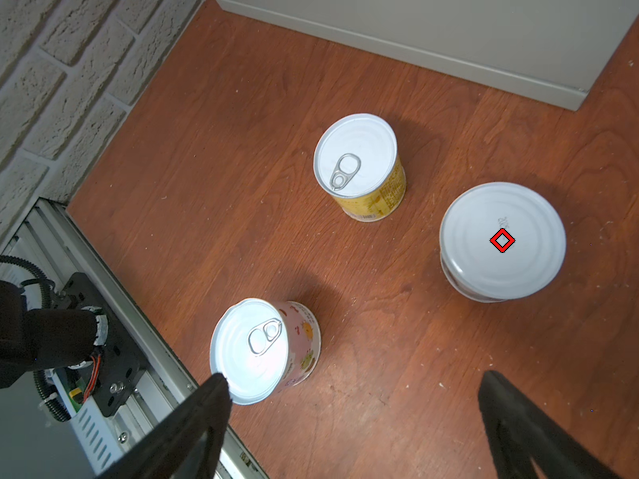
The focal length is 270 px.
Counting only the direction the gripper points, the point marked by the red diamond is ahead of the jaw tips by 9.6 cm.
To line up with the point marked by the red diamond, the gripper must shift right.
